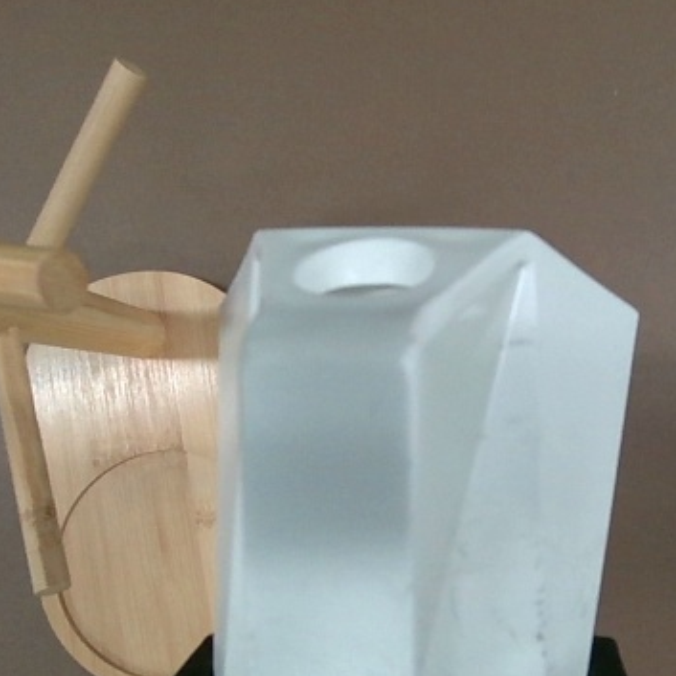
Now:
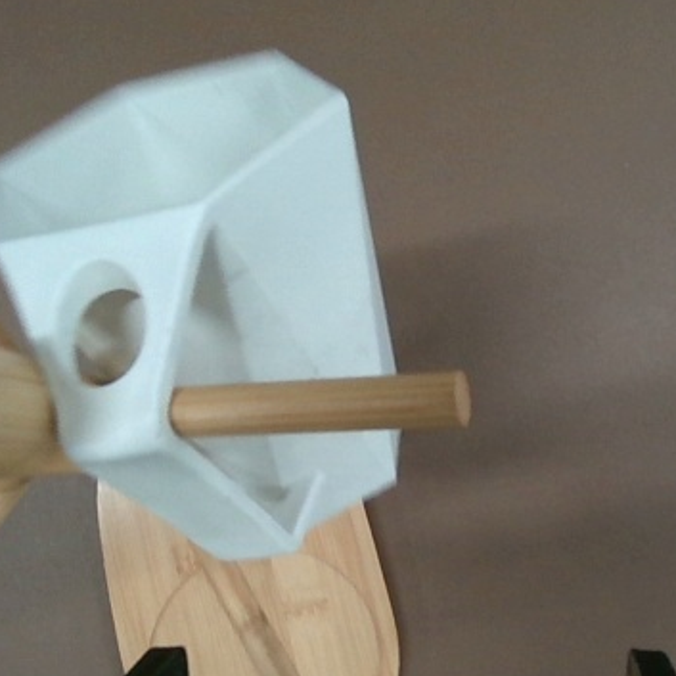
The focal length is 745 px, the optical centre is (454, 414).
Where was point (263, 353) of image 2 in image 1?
moved
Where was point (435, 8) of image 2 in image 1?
out of view
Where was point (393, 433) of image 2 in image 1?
moved
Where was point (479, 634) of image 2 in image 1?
hidden
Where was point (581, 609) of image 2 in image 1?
hidden
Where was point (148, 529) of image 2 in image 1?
[68, 419]
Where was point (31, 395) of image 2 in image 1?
moved
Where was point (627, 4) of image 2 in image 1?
out of view
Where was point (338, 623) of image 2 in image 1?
hidden
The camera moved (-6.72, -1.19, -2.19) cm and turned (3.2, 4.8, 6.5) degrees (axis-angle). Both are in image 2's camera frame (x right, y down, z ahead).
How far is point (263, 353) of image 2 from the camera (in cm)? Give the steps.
Same point in image 1: it moved, so can't triangulate
Depth ~ 16.1 cm
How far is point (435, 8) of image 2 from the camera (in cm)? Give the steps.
Same point in image 1: out of view, so can't triangulate
Depth ~ 42.1 cm
